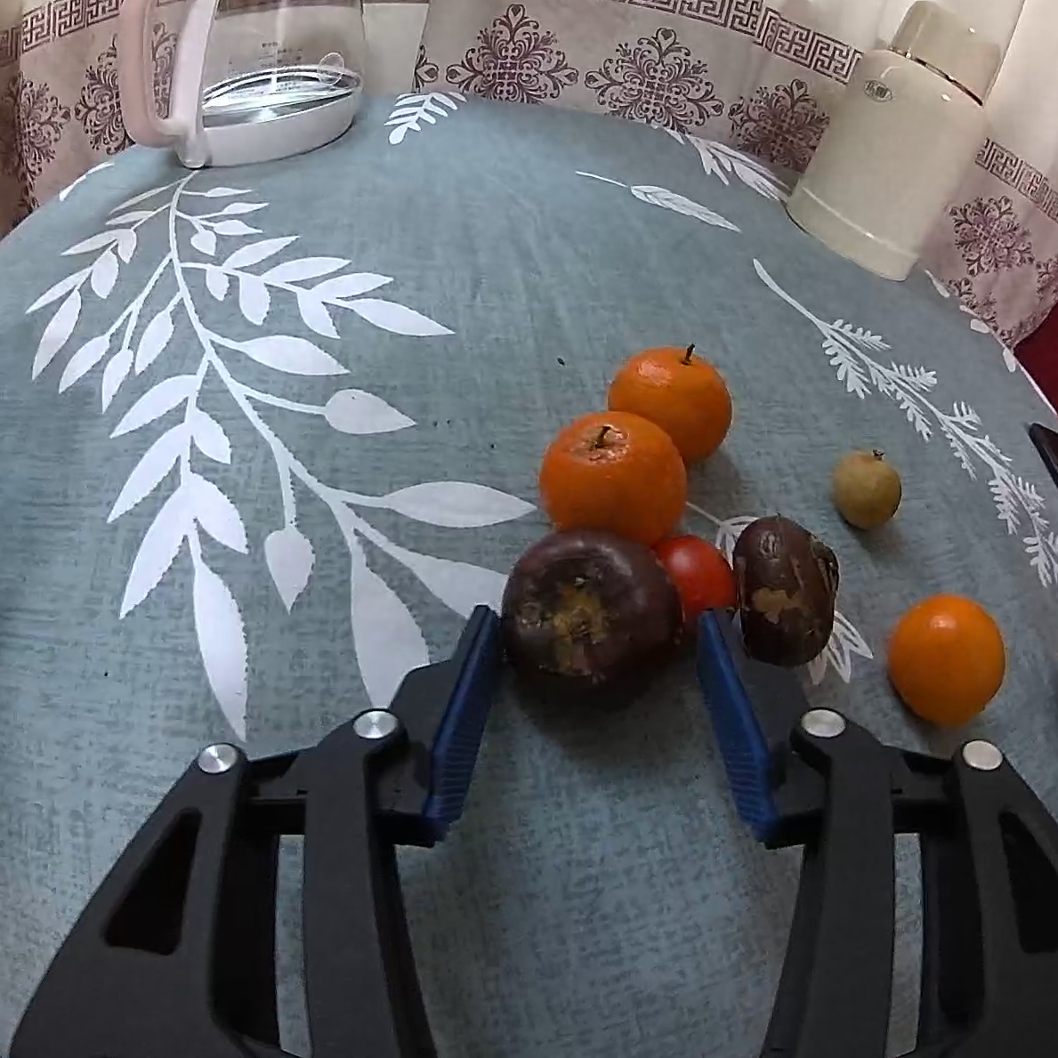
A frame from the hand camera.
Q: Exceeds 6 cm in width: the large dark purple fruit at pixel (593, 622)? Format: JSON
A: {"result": false}
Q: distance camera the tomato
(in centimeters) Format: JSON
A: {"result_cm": 13.0}
